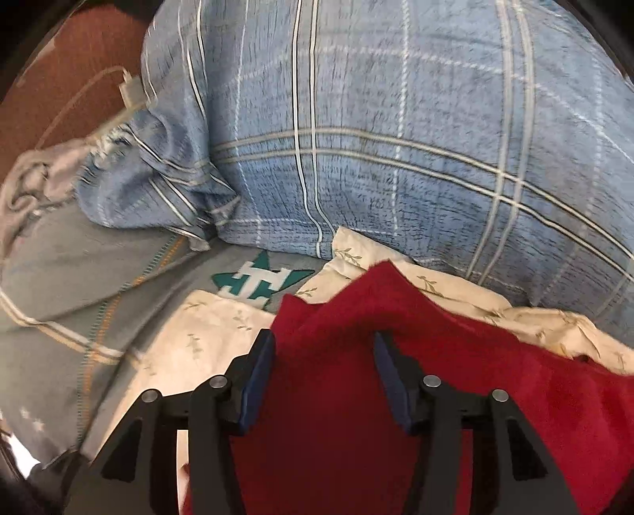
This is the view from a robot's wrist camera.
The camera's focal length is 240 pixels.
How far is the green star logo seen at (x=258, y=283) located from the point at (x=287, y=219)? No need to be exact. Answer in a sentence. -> The distance separating the green star logo seen at (x=258, y=283) and the point at (x=287, y=219) is roughly 7 centimetres.
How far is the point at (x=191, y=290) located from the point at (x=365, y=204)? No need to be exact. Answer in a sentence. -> The distance separating the point at (x=191, y=290) and the point at (x=365, y=204) is roughly 19 centimetres.
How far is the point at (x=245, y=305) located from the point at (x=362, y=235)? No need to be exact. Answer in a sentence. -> The distance separating the point at (x=245, y=305) and the point at (x=362, y=235) is roughly 11 centimetres.
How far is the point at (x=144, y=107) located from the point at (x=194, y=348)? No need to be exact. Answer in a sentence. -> The distance separating the point at (x=144, y=107) and the point at (x=194, y=348) is roughly 33 centimetres.
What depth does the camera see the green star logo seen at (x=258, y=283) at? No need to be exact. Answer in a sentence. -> In this image, the depth of the green star logo seen at (x=258, y=283) is roughly 22 centimetres.
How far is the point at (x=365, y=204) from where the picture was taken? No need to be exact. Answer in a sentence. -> The depth of the point at (x=365, y=204) is 17 centimetres.
